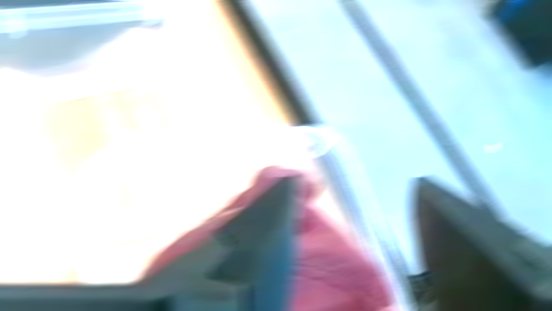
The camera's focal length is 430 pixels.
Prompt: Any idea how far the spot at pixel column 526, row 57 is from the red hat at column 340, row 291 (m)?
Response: 2.699 m

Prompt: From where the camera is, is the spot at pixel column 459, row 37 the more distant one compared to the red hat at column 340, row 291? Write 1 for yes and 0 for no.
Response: 1

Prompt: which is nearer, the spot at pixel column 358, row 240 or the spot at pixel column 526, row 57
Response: the spot at pixel column 358, row 240

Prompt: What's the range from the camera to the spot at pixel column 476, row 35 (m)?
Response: 2.328 m

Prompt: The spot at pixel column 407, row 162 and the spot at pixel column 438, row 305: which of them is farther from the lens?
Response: the spot at pixel column 407, row 162

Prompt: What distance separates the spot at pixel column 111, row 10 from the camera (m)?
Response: 0.322 m

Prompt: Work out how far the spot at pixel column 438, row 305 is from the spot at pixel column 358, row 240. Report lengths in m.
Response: 0.226 m

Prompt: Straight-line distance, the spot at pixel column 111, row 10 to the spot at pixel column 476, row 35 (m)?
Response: 2.438 m

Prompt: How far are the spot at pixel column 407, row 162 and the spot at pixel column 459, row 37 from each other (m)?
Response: 0.980 m

